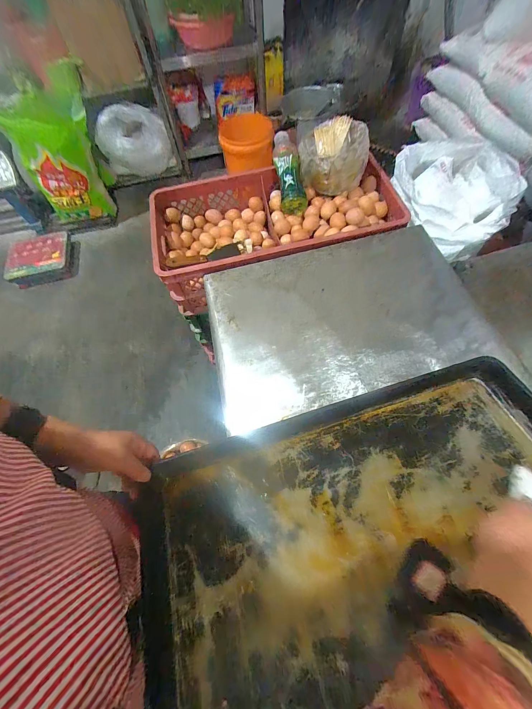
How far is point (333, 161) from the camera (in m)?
0.736
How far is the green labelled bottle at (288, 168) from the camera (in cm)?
79.6
